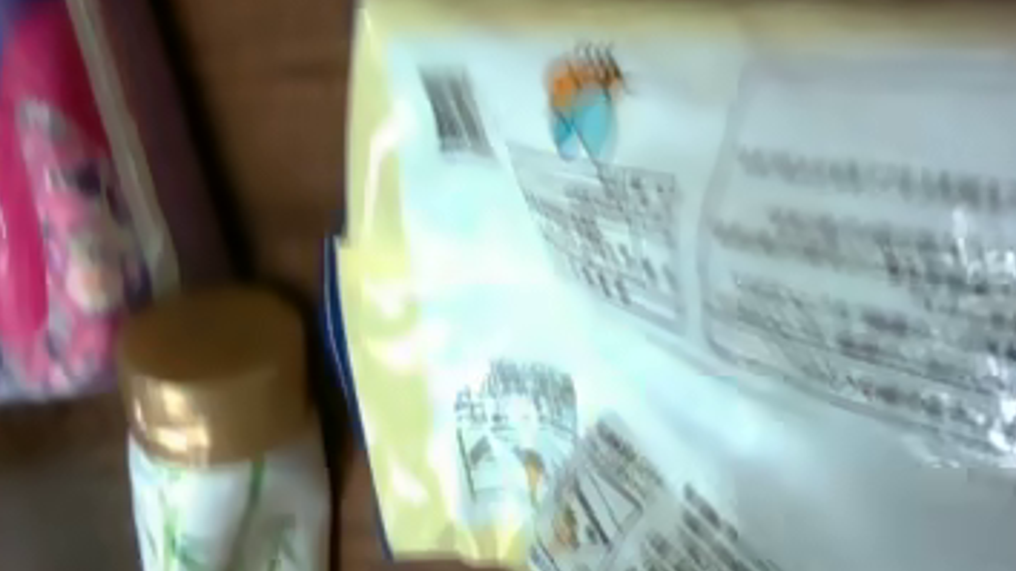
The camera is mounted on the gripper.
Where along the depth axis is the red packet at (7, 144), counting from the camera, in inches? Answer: 9.4 in
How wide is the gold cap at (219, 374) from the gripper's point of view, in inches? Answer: 1.8 in
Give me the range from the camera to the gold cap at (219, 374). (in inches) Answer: 9.0 in
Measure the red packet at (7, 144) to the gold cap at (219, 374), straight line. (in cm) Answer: 8.3 cm
